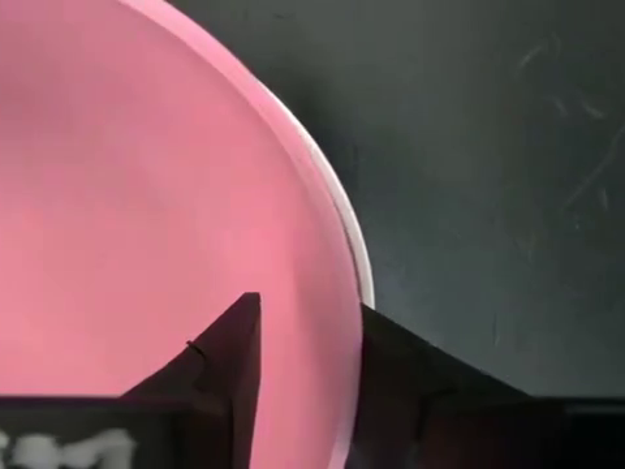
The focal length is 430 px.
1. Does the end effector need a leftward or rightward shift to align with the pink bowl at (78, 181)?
Left
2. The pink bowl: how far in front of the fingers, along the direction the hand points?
6.3 cm
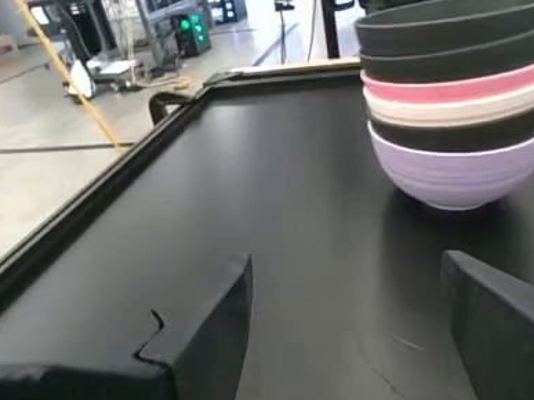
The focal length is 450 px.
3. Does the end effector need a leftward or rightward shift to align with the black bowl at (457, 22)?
Right
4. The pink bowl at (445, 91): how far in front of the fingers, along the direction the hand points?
21.5 cm
